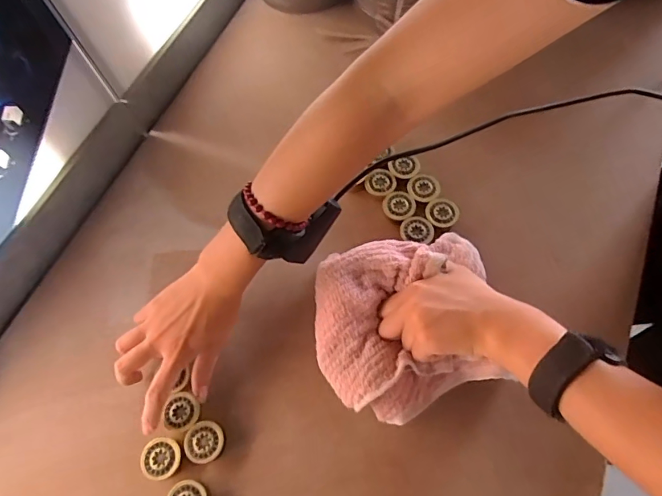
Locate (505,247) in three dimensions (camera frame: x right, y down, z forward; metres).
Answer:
(0.189, 0.000, 0.491)

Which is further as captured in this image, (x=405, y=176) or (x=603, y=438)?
(x=405, y=176)

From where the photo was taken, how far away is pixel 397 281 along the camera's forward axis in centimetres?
41.4

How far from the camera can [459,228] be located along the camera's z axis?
0.49 meters

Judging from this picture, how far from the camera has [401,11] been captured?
22.09 inches

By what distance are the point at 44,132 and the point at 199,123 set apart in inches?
6.70

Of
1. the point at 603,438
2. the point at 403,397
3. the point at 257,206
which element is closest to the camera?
the point at 603,438

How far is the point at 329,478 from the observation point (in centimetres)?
39.0

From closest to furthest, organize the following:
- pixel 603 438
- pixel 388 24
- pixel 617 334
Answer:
pixel 603 438 → pixel 617 334 → pixel 388 24

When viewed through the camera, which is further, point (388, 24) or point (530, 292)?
point (388, 24)

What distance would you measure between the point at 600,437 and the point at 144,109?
22.56 inches

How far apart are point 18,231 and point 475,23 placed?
1.543 ft

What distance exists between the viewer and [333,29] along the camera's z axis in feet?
2.10

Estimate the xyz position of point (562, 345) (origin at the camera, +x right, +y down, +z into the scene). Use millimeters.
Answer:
(154, 65, 302)

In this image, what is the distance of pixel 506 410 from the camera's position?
0.42 metres

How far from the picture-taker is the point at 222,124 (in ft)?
1.87

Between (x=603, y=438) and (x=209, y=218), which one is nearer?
(x=603, y=438)

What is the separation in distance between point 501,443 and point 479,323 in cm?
13.2

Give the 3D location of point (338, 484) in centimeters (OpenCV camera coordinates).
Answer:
(0.7, 20.2, 38.7)

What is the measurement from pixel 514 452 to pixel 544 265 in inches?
7.66

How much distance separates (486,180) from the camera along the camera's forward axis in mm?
499

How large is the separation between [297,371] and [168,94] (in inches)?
15.55

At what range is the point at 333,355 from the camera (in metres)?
0.40
